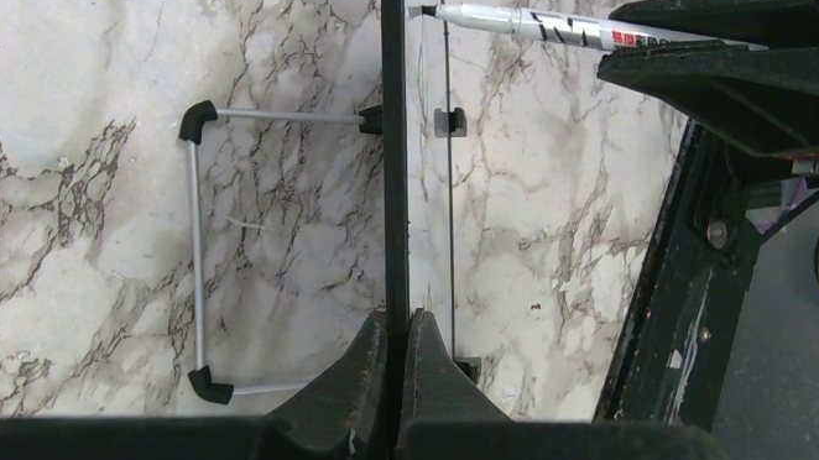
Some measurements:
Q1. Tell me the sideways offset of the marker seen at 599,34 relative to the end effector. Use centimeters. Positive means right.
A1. 6.7

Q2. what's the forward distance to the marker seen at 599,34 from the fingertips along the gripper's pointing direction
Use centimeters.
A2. 9.6

